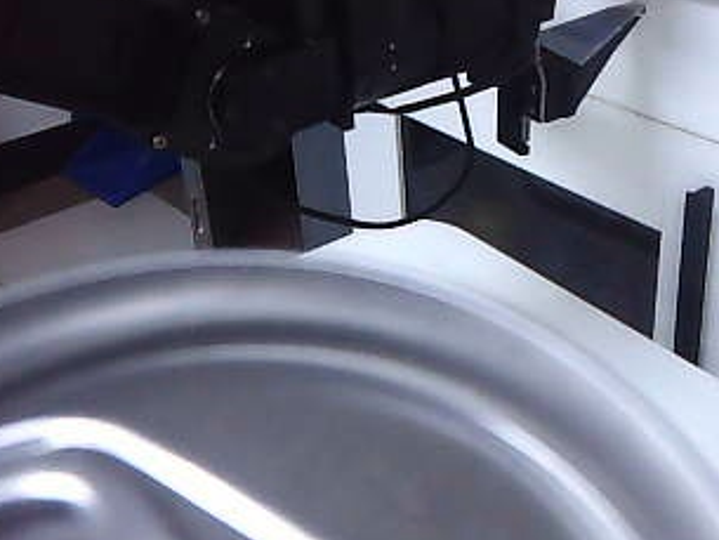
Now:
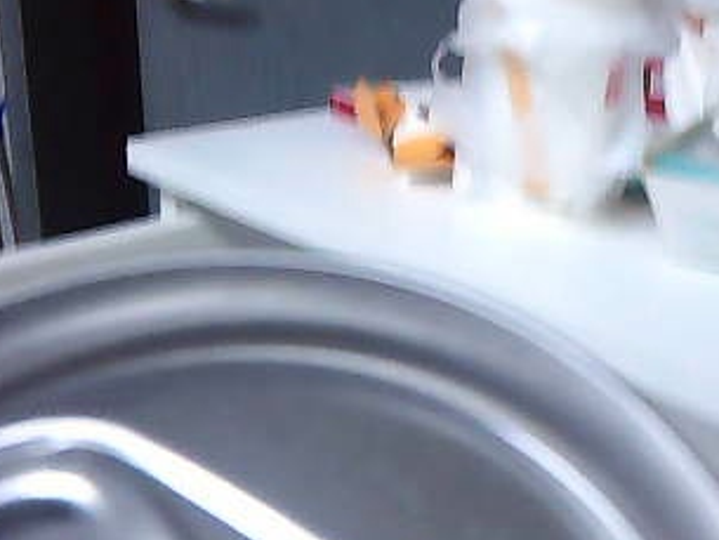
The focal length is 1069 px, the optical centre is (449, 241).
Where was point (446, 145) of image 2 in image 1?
out of view
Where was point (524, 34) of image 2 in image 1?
out of view
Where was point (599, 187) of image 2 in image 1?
out of view
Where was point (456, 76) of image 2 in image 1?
out of view
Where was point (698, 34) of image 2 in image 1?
out of view
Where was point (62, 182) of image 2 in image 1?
out of view
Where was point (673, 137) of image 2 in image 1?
out of view
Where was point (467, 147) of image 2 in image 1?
out of view
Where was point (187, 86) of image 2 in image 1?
out of view
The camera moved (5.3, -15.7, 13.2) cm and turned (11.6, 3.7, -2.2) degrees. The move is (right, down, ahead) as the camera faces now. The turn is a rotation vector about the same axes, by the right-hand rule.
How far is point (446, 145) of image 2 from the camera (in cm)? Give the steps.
In image 1: out of view, so can't triangulate
Estimated depth ≈ 55.3 cm
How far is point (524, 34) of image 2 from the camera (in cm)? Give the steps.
In image 1: out of view, so can't triangulate
Estimated depth ≈ 48.1 cm
